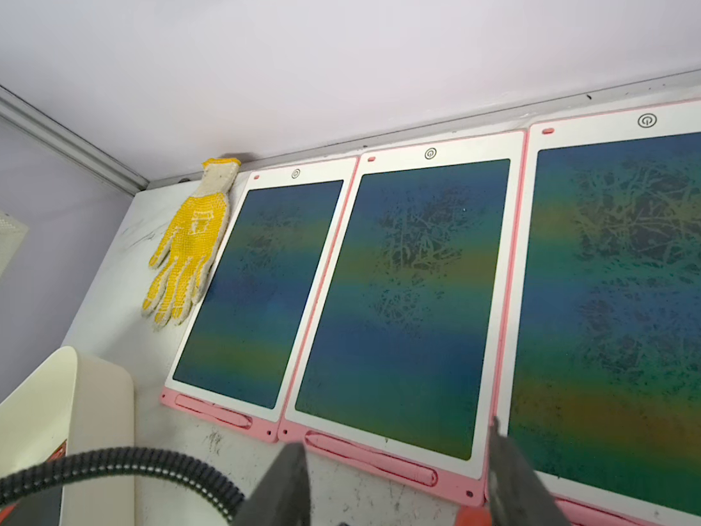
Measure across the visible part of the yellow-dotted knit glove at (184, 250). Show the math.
Real size: about 23.6 cm
Opposite edges: (160, 327), (214, 159)
Size in pixels = sqrt((214 - 160)^2 + (327 - 159)^2) = 176 px
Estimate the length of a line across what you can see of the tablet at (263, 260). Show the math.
Real size: about 28.8 cm
Opposite edges: (217, 422), (291, 167)
Size in pixels = sqrt((291 - 217)^2 + (422 - 167)^2) = 266 px
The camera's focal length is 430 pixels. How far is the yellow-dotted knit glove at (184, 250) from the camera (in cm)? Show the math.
Distance from the camera = focal length * real size / size in pixels = 430 * 23.6 / 176 = 57.7 cm
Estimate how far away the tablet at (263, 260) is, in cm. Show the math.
Distance from the camera = focal length * real size / size in pixels = 430 * 28.8 / 266 = 46.6 cm
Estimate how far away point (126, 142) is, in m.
0.711
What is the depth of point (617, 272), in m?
0.307
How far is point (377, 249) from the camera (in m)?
0.429
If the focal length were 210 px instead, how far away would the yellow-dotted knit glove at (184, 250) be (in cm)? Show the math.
Distance from the camera = focal length * real size / size in pixels = 210 * 23.6 / 176 = 28.2 cm
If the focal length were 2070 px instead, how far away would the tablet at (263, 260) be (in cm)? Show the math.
Distance from the camera = focal length * real size / size in pixels = 2070 * 28.8 / 266 = 224.1 cm
